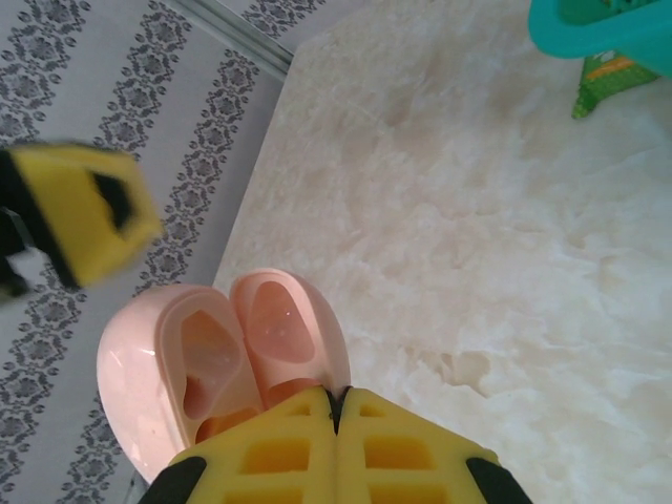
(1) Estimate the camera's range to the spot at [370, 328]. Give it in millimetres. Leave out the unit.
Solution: 371
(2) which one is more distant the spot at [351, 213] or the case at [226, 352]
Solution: spot at [351, 213]
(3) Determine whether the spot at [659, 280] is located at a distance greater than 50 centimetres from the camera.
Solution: No.
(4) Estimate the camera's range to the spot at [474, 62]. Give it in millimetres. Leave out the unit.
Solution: 372
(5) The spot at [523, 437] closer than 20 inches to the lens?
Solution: Yes.
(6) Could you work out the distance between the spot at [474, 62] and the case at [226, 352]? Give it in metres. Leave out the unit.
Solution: 0.37
